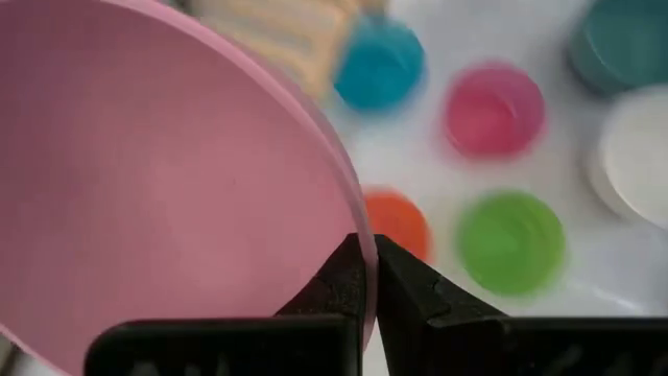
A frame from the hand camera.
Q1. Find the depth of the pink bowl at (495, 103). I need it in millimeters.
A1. 426mm

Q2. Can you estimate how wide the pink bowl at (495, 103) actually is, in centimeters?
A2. 11.6cm

